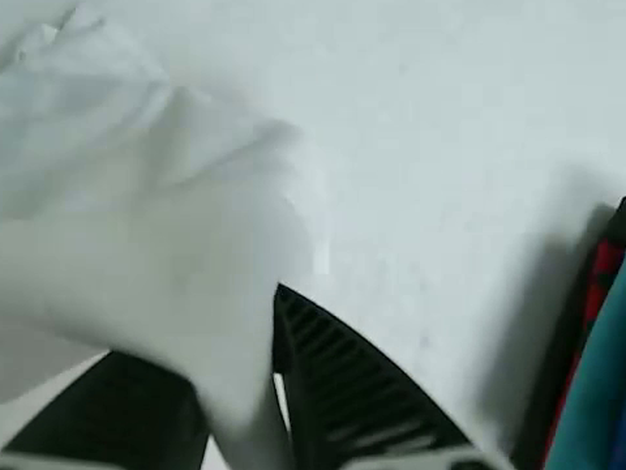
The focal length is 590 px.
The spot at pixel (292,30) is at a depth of 299 mm.
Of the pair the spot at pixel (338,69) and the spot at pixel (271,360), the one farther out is the spot at pixel (338,69).
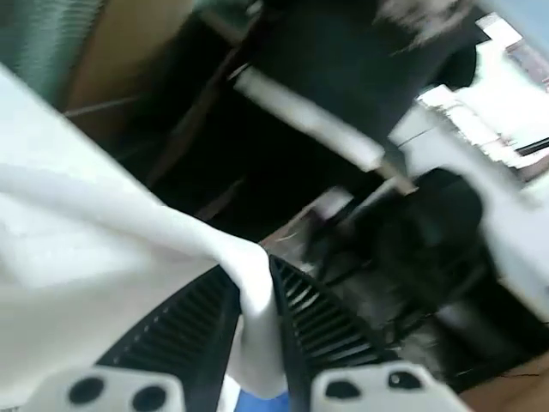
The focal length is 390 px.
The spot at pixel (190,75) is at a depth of 2170 mm.
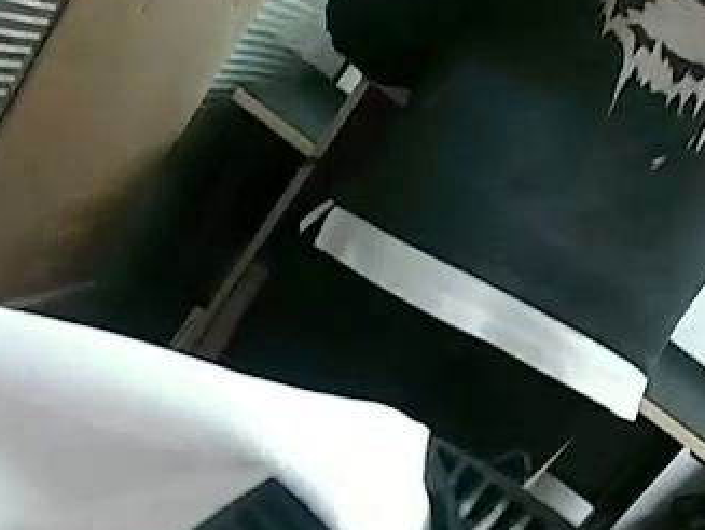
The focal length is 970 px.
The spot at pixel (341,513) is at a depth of 114 mm.
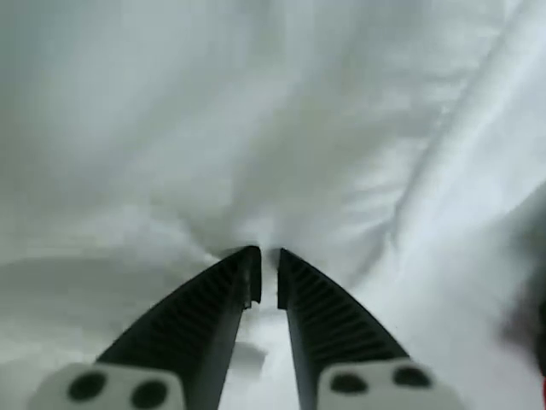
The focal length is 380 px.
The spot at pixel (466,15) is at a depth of 105 mm.
